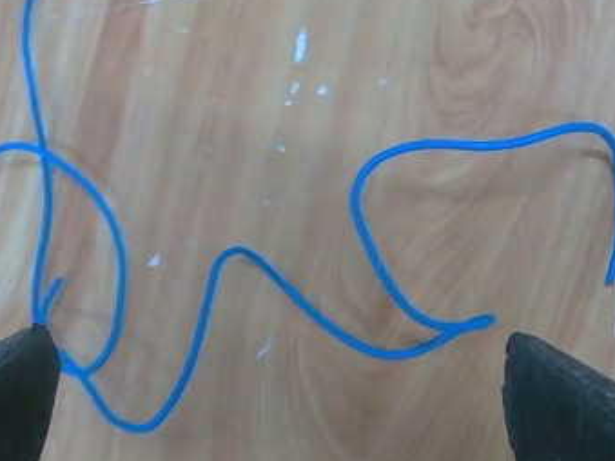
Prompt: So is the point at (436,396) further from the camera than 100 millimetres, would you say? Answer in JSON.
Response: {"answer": true}

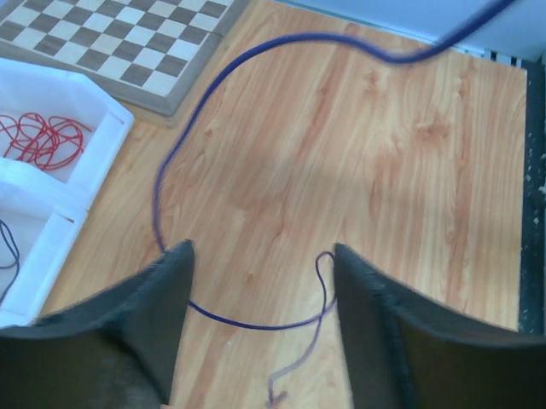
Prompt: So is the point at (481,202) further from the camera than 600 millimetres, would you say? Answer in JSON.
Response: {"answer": false}

